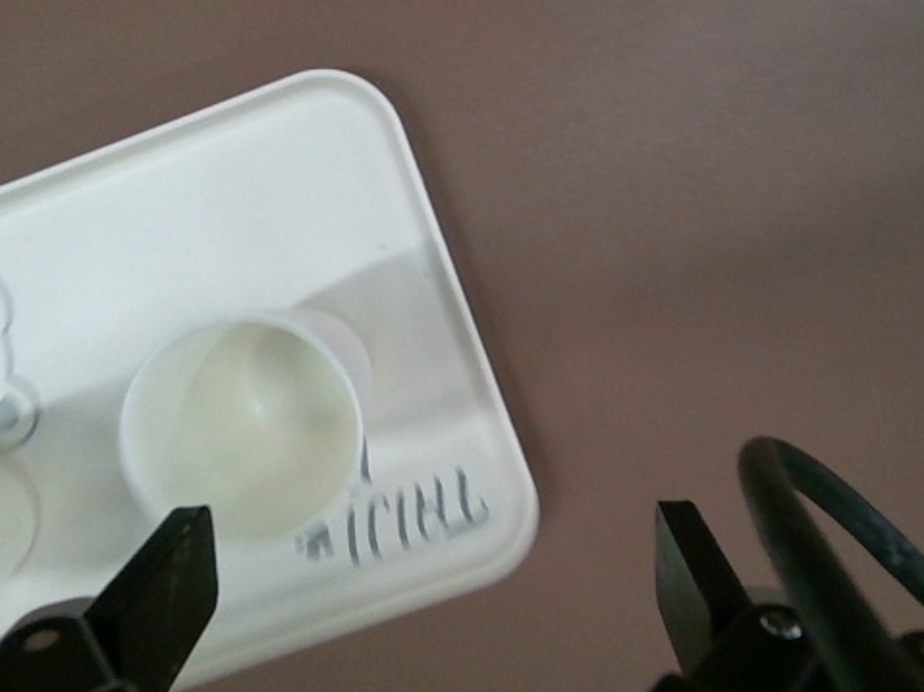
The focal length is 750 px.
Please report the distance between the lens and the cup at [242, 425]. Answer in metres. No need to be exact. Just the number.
0.31
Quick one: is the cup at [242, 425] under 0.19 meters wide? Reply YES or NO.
YES.
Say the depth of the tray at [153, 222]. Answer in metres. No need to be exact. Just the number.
0.30
